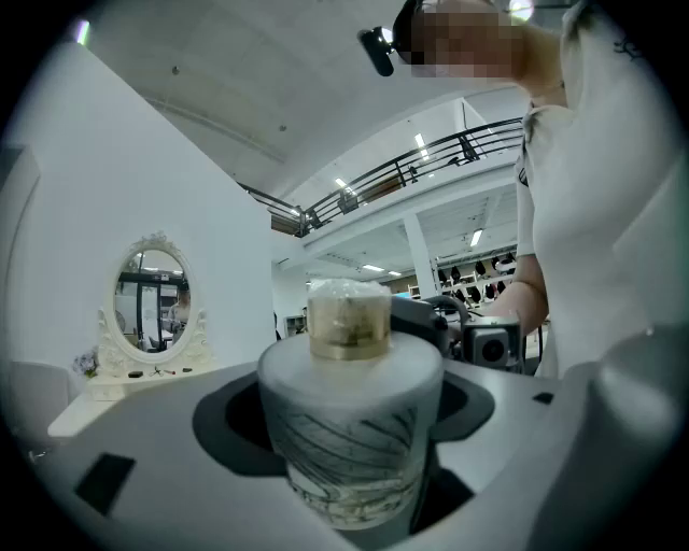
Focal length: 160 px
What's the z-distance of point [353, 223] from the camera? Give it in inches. 134.5 in
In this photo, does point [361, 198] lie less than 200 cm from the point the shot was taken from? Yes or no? no
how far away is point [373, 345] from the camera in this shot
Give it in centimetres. 7.3 cm
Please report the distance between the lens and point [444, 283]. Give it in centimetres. 270.2 cm
